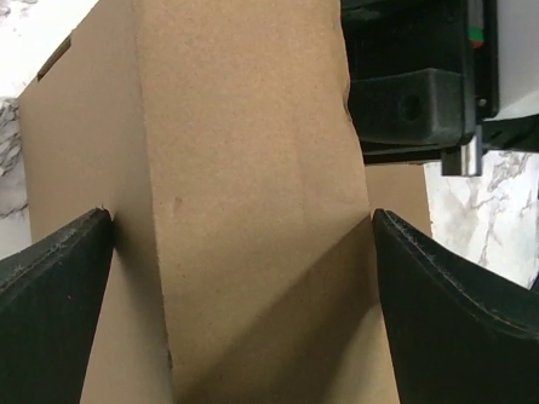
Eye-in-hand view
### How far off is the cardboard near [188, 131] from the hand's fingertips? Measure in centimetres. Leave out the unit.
3.7

